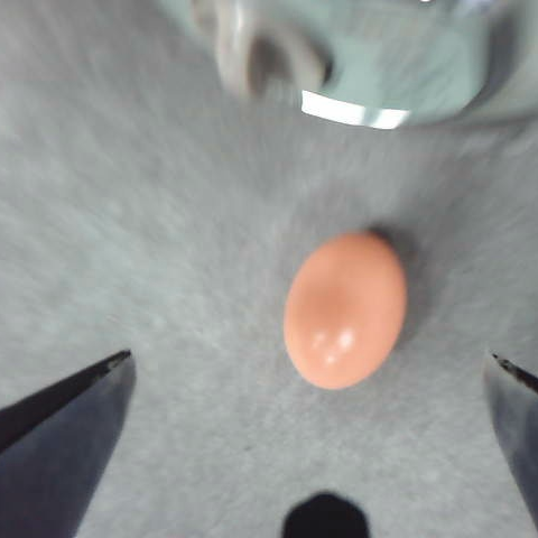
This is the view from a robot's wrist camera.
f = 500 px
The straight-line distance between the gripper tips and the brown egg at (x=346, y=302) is 0.045 metres.
